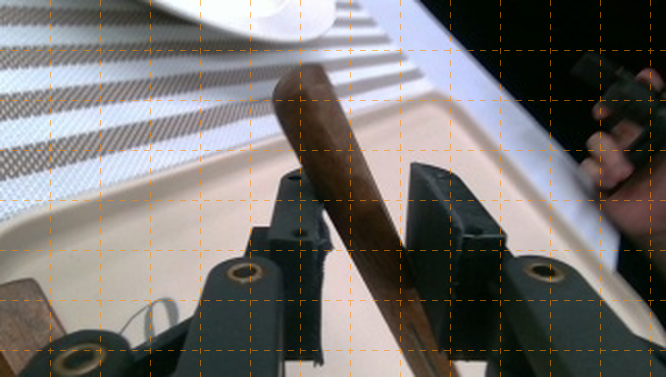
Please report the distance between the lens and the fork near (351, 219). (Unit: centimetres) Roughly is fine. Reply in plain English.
The fork near (351, 219) sits 10 centimeters from the camera.

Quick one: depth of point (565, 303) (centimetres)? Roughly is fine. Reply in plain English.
The distance from the camera to point (565, 303) is 6 centimeters.

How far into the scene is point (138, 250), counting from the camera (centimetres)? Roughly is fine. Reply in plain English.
The depth at point (138, 250) is 14 centimeters.

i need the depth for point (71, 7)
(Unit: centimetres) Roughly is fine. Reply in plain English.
Seen from the camera, point (71, 7) lies at a depth of 20 centimeters.

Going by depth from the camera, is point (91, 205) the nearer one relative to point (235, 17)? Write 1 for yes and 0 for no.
1

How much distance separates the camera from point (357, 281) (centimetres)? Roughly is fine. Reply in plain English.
From the viewpoint of this photo, point (357, 281) is 20 centimeters away.

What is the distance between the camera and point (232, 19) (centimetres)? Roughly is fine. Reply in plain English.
Measured from the camera, point (232, 19) is 22 centimeters away.

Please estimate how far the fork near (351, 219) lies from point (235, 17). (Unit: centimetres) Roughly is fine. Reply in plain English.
The actual distance between the fork near (351, 219) and point (235, 17) is close to 17 centimeters.

